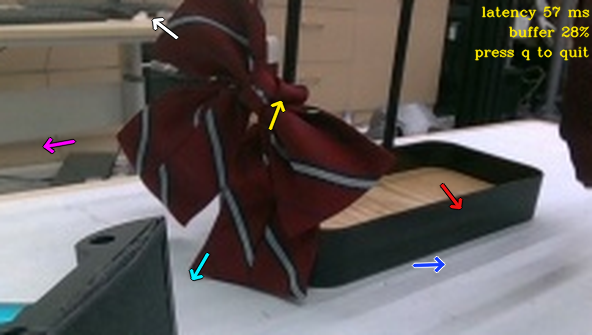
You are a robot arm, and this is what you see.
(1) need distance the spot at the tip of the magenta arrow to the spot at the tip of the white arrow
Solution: 1117 millimetres
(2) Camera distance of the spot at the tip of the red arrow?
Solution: 323 millimetres
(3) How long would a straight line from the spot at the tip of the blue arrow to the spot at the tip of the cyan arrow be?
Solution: 128 millimetres
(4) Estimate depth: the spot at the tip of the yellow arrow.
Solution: 271 millimetres
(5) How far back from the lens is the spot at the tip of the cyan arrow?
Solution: 286 millimetres
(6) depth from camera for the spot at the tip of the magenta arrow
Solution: 2576 millimetres
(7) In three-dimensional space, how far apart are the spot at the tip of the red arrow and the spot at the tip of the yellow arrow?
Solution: 120 millimetres
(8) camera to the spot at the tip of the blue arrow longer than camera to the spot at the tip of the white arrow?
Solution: no
